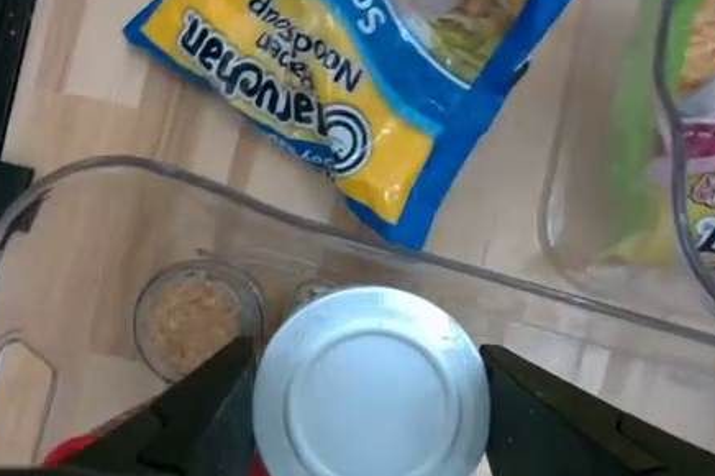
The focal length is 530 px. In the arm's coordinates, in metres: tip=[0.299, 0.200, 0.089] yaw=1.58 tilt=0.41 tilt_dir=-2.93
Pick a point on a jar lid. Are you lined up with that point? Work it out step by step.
Jar lid: at (373, 411)
Going straight down, the gripper lands at: (371, 364)
Offset right in the picture ≈ 0.000 m
Offset up in the picture ≈ -0.007 m
Picture right, in the arm's axes = (cos(yaw), sin(yaw)) = (cos(1.58), sin(1.58)) = (-0.009, 1.000)
Picture up, in the arm's axes = (-sin(yaw), cos(yaw)) = (-1.000, -0.009)
Move = offset right · picture right + offset up · picture up = 0.000 · (-0.009, 1.000) + (-0.007) · (-1.000, -0.009) = (0.007, 0.000) m
New position = tip + move = (0.299, 0.200) + (0.007, 0.000) = (0.306, 0.200) m
Distance to move = √(0.007² + 0.000²) = 0.007 m
Lined up (within 0.02 m)? 0.007 < 0.02, so yes
